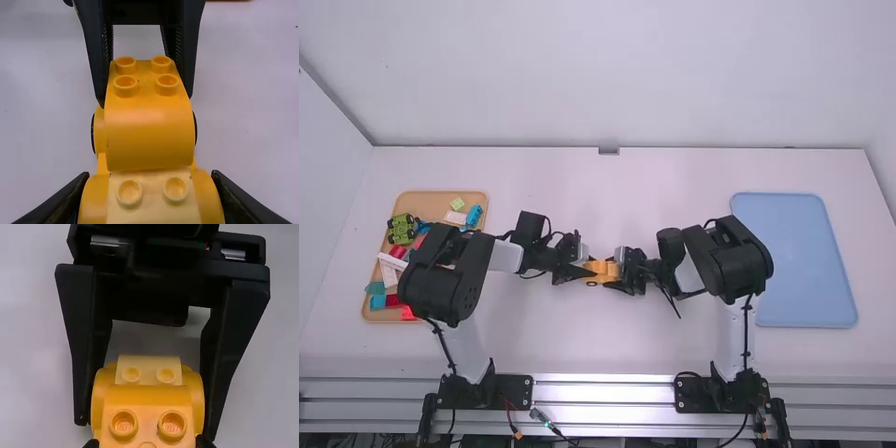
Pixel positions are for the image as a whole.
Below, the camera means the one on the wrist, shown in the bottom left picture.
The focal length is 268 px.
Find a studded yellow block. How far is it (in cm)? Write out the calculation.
Pixel: (147, 425)
Opposite edges: (93, 436), (196, 436)
Size in pixels = 196 − 93 = 103 px
Real size ≈ 3.7 cm
Depth = focal length × real size ÷ size in pixels = 268 × 3.7 ÷ 103 = 9.6 cm
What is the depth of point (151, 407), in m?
0.094
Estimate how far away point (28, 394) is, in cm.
16.2
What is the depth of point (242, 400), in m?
0.165
